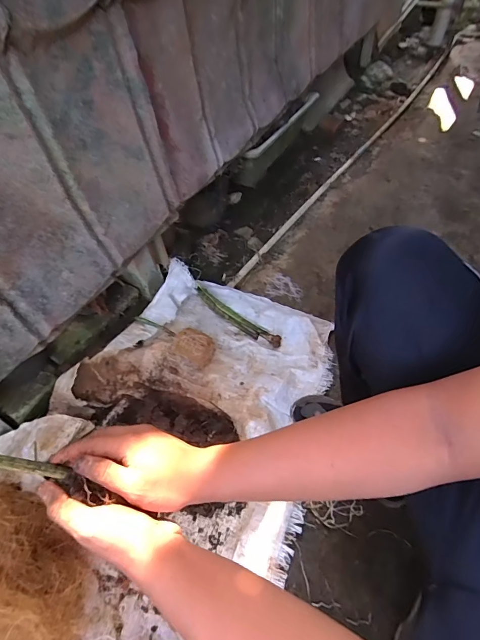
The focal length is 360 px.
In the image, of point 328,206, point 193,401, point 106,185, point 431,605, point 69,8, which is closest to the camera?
point 431,605

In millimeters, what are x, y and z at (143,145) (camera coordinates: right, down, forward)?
(-188, -341, 707)

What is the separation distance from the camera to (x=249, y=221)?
1210 millimetres

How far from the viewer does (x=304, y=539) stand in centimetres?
64.4

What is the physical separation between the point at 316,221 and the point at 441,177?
44.9 cm

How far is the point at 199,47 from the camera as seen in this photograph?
2.554ft

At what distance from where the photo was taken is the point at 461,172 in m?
1.219

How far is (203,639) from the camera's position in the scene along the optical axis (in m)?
0.278

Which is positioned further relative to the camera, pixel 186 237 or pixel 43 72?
pixel 186 237

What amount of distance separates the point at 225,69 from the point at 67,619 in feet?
3.612

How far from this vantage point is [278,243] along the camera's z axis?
113.3cm

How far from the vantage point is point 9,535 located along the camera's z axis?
0.552m

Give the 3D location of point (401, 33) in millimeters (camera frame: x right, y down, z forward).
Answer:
(767, -1356, 1715)

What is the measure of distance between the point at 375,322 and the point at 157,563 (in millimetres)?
319

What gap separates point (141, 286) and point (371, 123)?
1155 mm

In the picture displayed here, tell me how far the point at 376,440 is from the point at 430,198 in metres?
1.046

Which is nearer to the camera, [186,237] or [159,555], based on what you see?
[159,555]

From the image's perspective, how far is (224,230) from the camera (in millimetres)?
1165

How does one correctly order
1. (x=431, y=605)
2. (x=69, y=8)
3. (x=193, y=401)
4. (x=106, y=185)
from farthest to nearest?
(x=193, y=401)
(x=106, y=185)
(x=69, y=8)
(x=431, y=605)

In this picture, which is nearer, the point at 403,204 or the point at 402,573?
the point at 402,573

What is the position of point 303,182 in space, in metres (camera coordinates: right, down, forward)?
(0.228, -0.491, 1.291)

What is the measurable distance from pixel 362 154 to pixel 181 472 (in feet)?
4.429

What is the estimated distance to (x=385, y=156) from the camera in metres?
1.326
